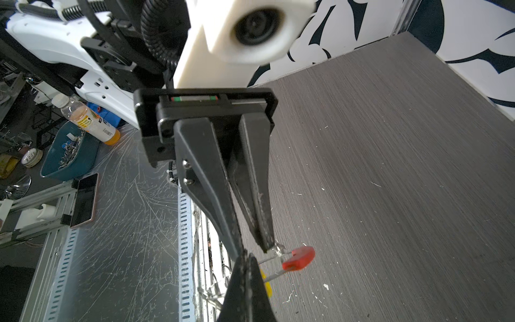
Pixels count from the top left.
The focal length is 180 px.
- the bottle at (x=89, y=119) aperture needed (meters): 0.064
